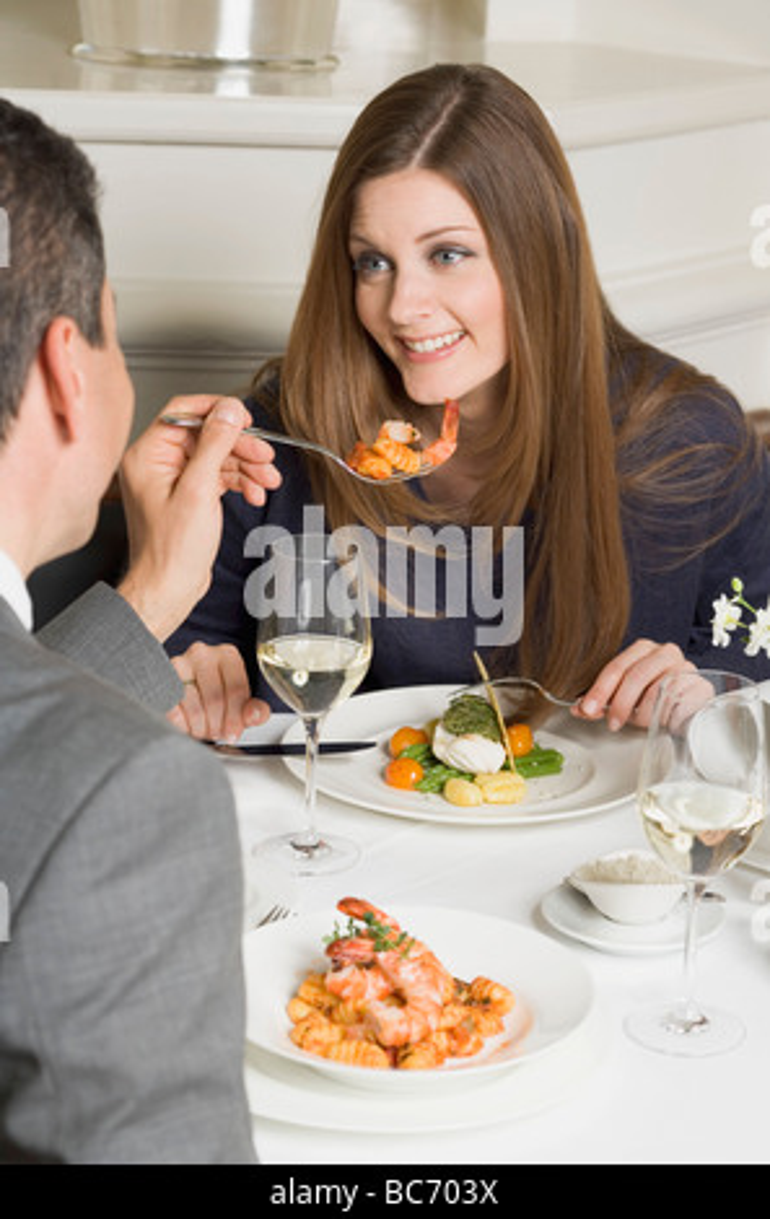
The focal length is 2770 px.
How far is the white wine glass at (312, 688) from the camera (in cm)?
172.1
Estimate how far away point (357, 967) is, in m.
1.45
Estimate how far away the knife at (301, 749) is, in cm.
185.1
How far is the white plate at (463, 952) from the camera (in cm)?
149.6
